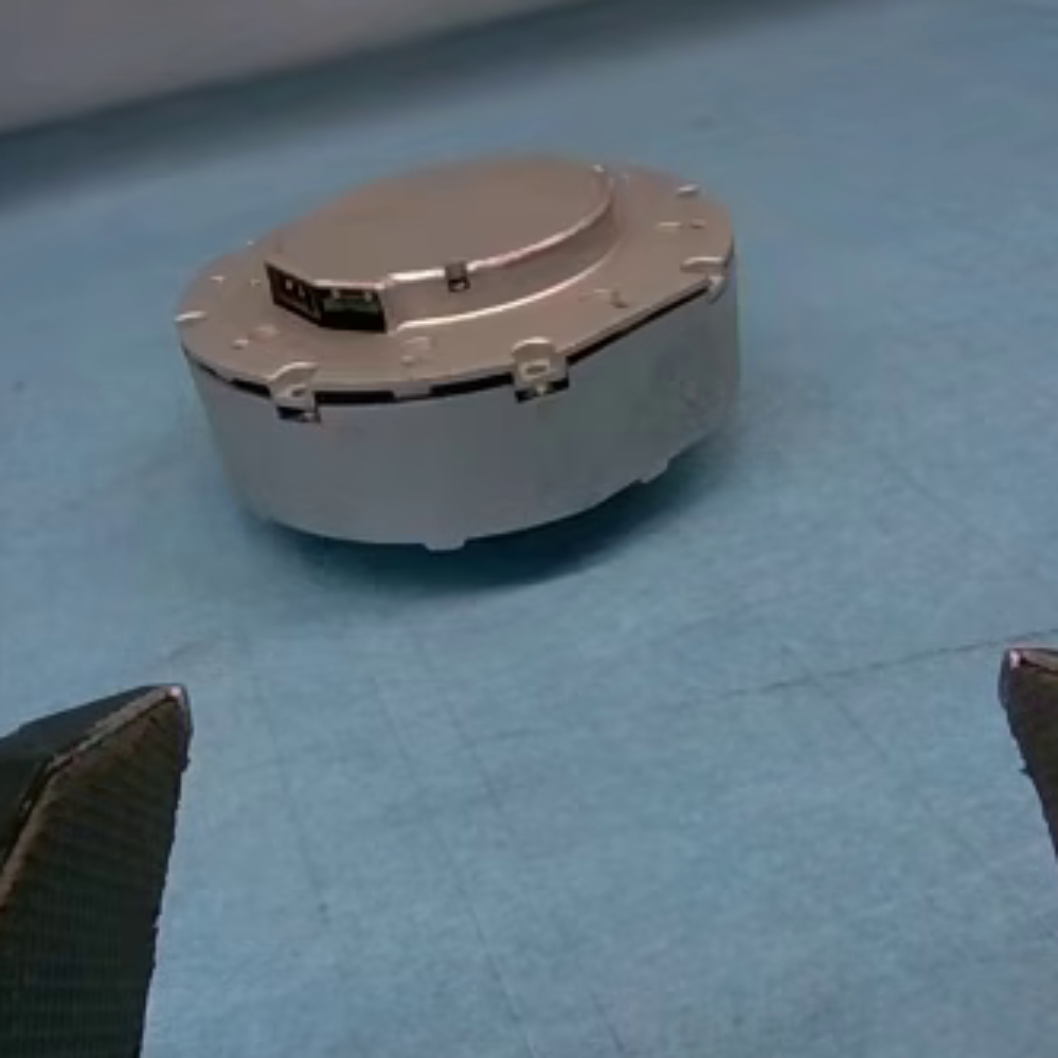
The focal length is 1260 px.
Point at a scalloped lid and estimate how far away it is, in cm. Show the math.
Position in the image: (462, 249)
Opposite edges: (204, 407), (735, 293)
Span in pixels = sqrt((735 - 204)**2 + (407 - 293)**2) = 543 px
True span ~ 8.7 cm
Distance = focal length * true span / span in pixels = 1260 * 8.7 / 543 = 20.2 cm
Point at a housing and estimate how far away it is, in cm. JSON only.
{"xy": [478, 424], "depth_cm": 18.5}
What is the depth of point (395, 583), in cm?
21.1
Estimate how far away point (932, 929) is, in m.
0.142
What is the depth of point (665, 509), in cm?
21.5
